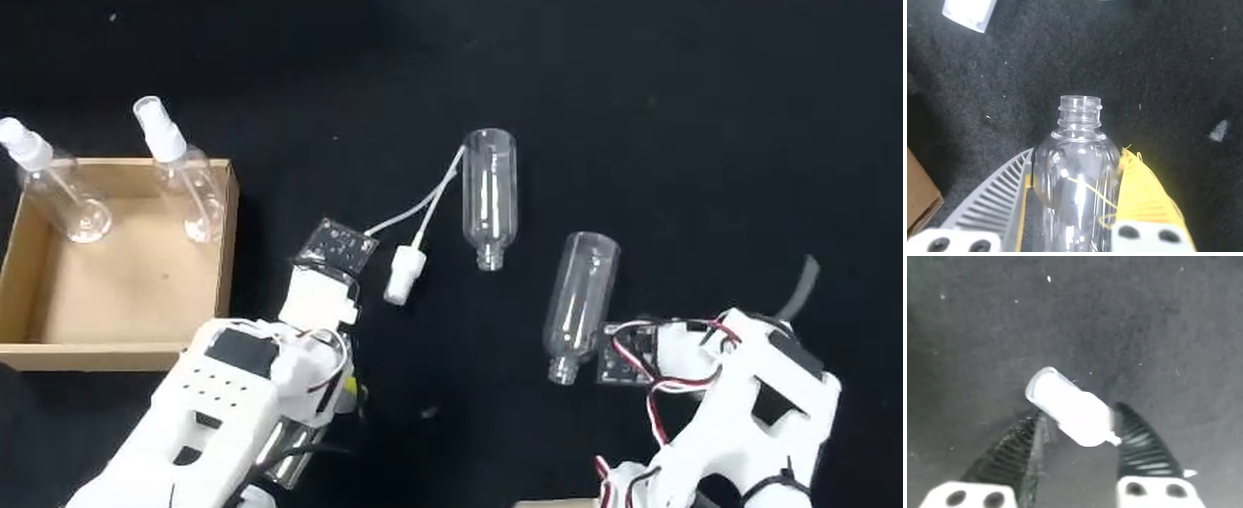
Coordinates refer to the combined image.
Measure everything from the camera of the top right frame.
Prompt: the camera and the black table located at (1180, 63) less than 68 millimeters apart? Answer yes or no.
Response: no

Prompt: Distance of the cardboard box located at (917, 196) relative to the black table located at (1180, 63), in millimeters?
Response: Looks like 152 millimeters.

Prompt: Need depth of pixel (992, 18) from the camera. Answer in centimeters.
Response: Roughly 12.1 centimeters.

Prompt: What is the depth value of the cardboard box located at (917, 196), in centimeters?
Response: 12.4 centimeters or so.

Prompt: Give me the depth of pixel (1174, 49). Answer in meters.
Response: It's about 0.122 meters away.

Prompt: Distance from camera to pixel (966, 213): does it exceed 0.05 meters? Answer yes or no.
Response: yes

